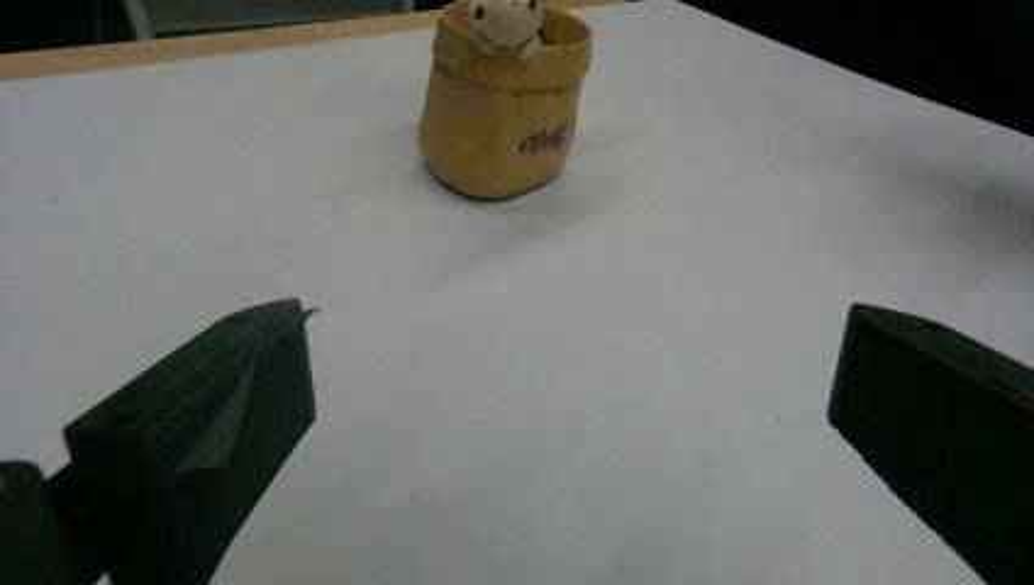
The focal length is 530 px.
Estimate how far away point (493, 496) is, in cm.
16.3
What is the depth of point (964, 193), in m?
0.357
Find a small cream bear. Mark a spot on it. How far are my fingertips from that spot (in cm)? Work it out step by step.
Where the fingertips would meet: pixel (563, 328), depth ≈ 11.4 cm
Small cream bear: pixel (503, 23), depth ≈ 21.1 cm
Forward = object depth - fingertip depth = 21.1 - 11.4 = 9.7 cm
Right of the fingertips ≈ -1.5 cm
Down from the fingertips ≈ -11.6 cm
Distance = sqrt(forward^2 + right^2 + down^2) = sqrt(9.7^2 + (-1.5)^2 + (-11.6)^2) = 15.2 cm
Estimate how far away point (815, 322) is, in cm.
24.3
